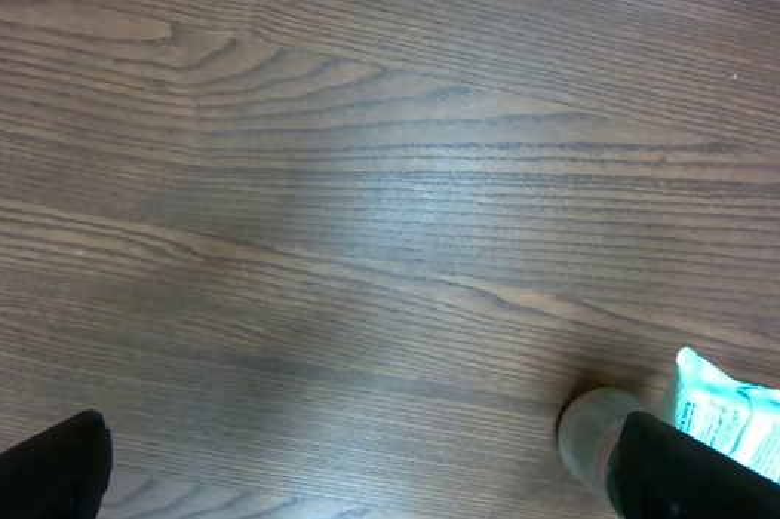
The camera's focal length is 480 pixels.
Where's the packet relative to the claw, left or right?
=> In the photo, the packet is found to the right of the gripper.
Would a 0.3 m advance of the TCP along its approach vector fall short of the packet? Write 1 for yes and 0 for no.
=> 0
